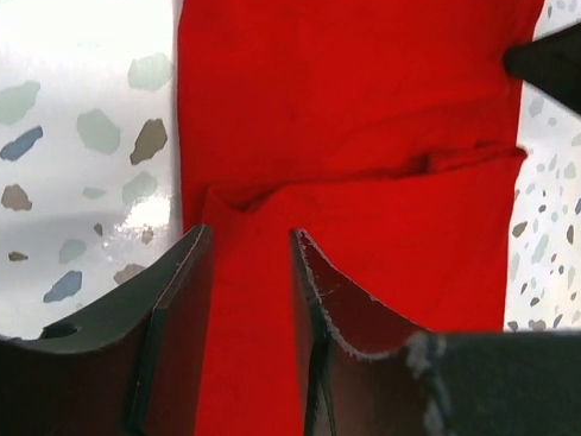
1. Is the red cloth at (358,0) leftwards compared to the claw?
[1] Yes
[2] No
[2] No
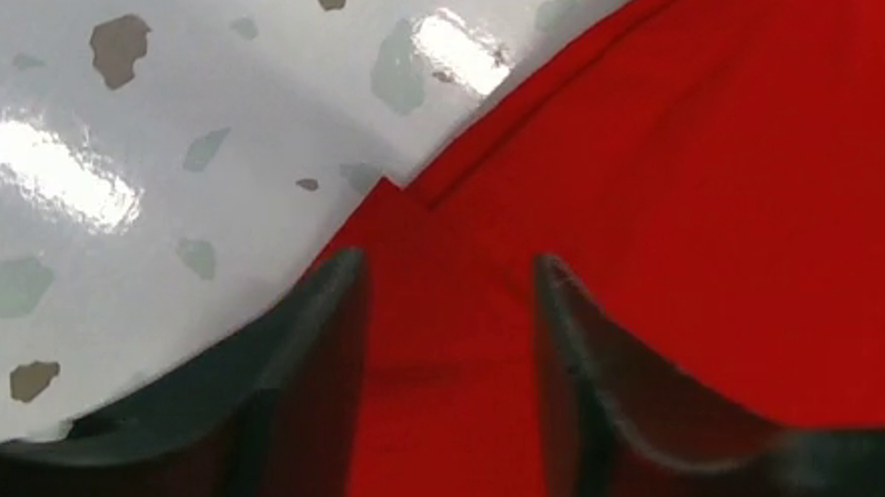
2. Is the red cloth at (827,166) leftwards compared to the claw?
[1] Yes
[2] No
[2] No
